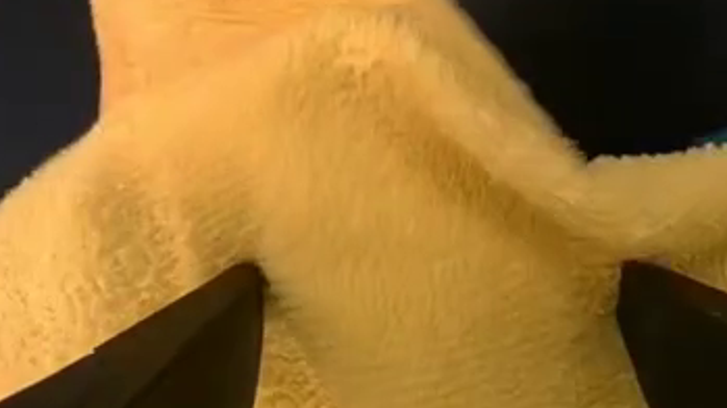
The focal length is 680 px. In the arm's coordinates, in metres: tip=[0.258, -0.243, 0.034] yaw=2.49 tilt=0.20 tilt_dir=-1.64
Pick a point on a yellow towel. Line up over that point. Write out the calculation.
Yellow towel: pixel (392, 221)
Spot straight below the gripper: (438, 303)
Gap right in the picture ≈ -0.008 m
Gap up in the picture ≈ 0.013 m
Picture right, in the arm's axes = (cos(yaw), sin(yaw)) = (cos(2.49), sin(2.49)) = (-0.795, 0.606)
Picture up, in the arm's axes = (-sin(yaw), cos(yaw)) = (-0.606, -0.795)
Move = gap right * picture right + gap up * picture up = -0.008 * (-0.795, 0.606) + 0.013 * (-0.606, -0.795) = (-0.002, -0.015) m
Goal = tip + move = (0.258, -0.243) + (-0.002, -0.015) = (0.256, -0.258) m
Length of the move = sqrt((-0.002)^2 + (-0.015)^2) = 0.015 m
Lined up before moving (within 0.02 m)? 0.015 < 0.02, so yes
